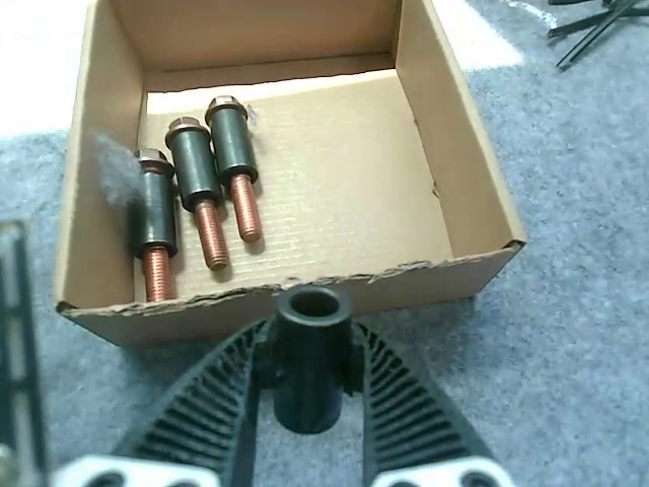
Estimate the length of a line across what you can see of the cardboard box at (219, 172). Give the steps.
Actual size ≈ 15.4 cm
Endpoints: (66, 172), (499, 172)
Size in the image = 499 − 66 = 433 px
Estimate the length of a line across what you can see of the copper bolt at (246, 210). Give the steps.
Actual size ≈ 3.2 cm
Endpoints: (239, 174), (253, 242)
Size in the image = √((253 − 239)² + (242 − 174)²) = 69 px
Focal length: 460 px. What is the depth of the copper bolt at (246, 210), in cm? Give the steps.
Distance = focal length × actual size ÷ size in the image = 460 × 3.2 ÷ 69 = 21.3 cm
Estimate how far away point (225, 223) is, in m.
0.208
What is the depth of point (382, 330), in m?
0.191
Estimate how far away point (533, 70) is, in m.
0.267
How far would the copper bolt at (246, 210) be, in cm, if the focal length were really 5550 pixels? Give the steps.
Distance = focal length × actual size ÷ size in the image = 5550 × 3.2 ÷ 69 = 257.4 cm
